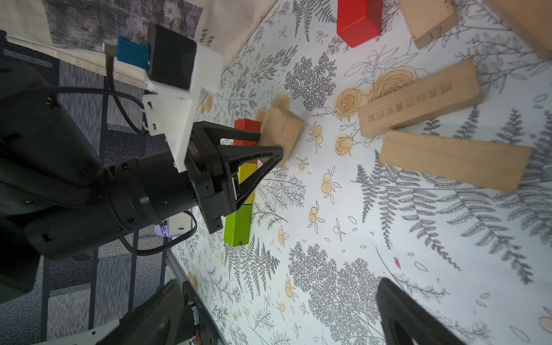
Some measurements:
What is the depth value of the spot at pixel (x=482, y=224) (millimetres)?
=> ~126 millimetres
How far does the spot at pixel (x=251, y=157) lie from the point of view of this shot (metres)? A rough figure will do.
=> ~0.19 metres
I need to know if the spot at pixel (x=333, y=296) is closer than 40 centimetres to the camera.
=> Yep
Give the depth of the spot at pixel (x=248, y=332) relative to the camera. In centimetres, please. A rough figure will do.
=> ~31 centimetres
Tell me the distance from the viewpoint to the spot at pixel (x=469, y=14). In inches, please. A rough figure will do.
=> ~5 inches
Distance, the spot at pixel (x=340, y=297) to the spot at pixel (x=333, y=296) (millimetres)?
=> ~9 millimetres
